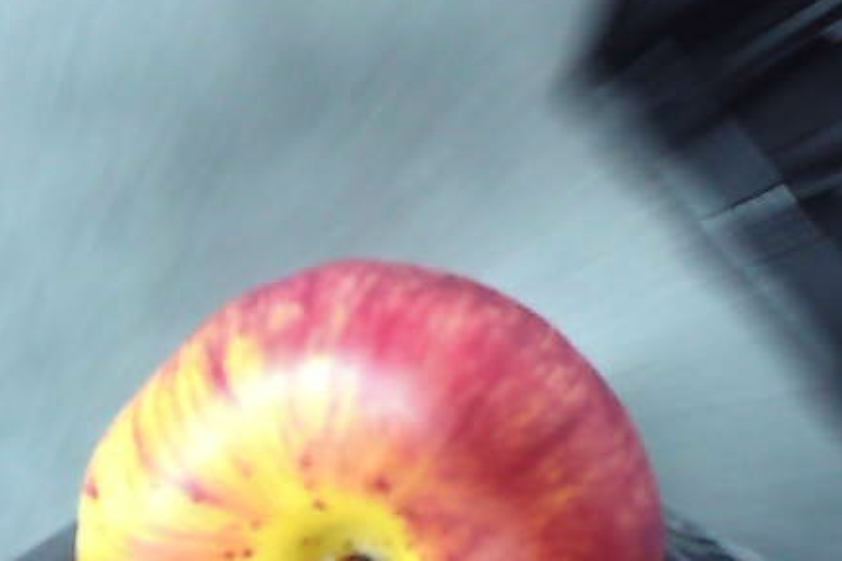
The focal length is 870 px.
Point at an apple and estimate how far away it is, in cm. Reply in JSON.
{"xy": [366, 531], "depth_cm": 8.8}
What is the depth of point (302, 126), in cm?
32.1
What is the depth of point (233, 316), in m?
0.096
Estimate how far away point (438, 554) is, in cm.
8.6
